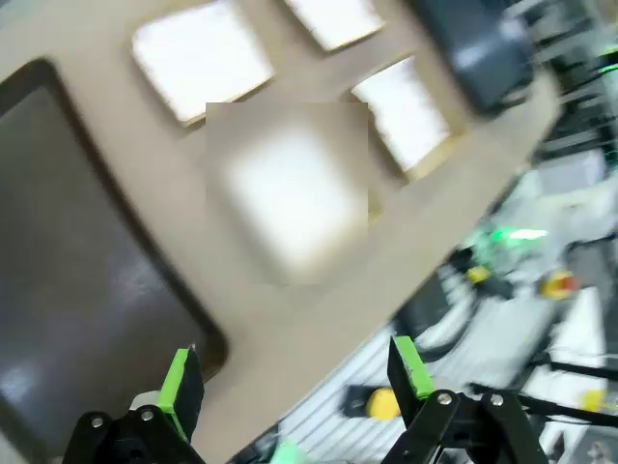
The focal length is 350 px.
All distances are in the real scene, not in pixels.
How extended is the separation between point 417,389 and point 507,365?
833 mm

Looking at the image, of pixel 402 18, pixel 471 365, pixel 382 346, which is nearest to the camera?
pixel 402 18

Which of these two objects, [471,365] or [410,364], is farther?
[471,365]

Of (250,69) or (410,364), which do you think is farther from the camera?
(250,69)

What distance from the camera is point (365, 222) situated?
0.420m

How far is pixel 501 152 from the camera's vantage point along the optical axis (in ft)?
1.733

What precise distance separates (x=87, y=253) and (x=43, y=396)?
16.8cm

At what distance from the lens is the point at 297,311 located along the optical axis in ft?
1.261

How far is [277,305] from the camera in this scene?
0.376 meters

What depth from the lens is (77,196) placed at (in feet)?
0.974

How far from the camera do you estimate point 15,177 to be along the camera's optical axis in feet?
0.883

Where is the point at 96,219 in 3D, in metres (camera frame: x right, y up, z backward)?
(-0.211, 0.017, -0.304)

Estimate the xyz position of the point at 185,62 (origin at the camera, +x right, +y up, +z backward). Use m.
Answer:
(-0.137, 0.195, -0.342)

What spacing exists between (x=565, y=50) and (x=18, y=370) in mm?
2426

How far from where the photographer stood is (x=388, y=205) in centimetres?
43.5

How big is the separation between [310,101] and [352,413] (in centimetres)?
49.6

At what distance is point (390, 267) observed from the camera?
0.433m

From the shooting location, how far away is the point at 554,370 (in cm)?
70.5

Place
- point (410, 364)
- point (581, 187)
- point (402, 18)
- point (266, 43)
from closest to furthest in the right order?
point (410, 364), point (266, 43), point (402, 18), point (581, 187)

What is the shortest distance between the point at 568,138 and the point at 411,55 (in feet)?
6.356

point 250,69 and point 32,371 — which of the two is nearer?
point 32,371

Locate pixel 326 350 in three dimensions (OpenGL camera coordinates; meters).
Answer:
(0.022, -0.133, -0.396)

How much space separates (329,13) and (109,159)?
33.4cm
